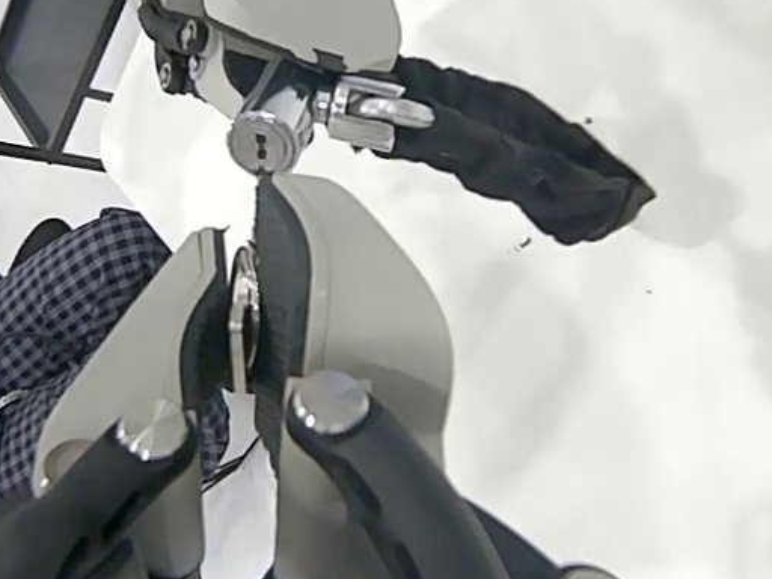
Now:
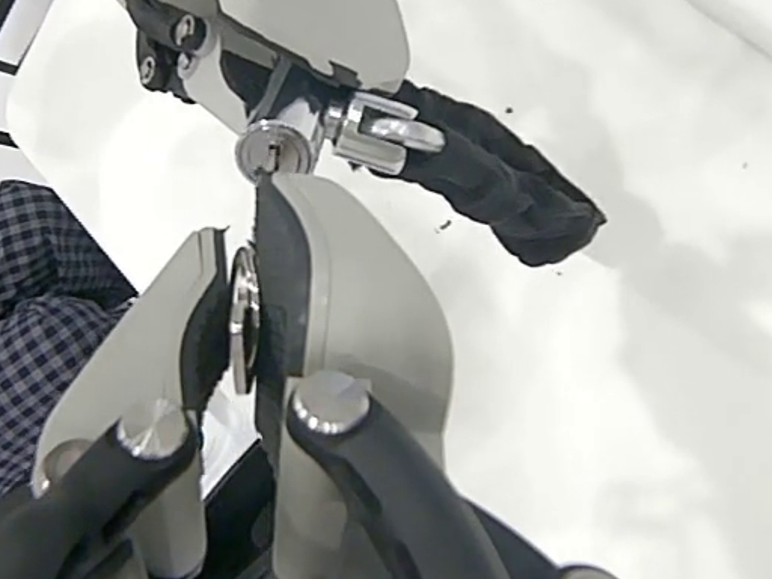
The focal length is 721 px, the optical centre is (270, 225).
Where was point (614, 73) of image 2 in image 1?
[698, 74]
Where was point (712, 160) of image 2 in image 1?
out of view
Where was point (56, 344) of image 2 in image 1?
hidden
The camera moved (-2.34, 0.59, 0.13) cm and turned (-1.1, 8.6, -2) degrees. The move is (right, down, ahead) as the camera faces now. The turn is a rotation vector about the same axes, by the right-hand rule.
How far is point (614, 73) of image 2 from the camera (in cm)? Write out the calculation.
Match in image 1: (698, 74)
Lens distortion: too large to triangulate
Depth ≈ 42.3 cm
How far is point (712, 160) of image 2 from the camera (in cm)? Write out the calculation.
Match in image 1: out of view, so can't triangulate
Depth ≈ 38.9 cm
